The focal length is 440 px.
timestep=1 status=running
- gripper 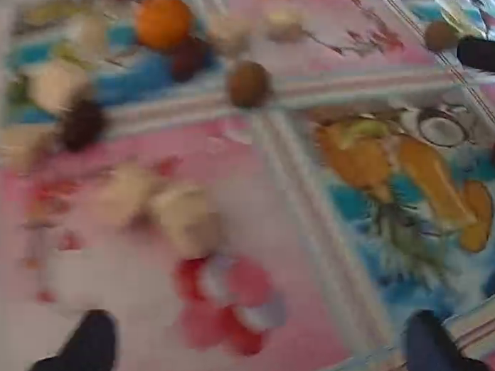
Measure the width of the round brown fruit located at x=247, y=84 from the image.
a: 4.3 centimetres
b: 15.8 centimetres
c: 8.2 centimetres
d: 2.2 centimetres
d

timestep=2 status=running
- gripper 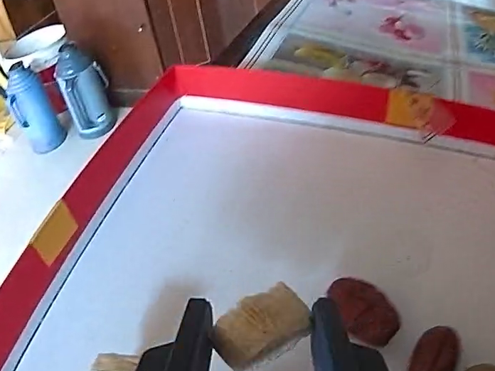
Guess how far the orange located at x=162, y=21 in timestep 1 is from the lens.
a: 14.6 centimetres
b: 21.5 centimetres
b

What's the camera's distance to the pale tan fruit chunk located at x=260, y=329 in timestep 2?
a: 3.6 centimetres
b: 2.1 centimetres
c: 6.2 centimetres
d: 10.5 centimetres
d

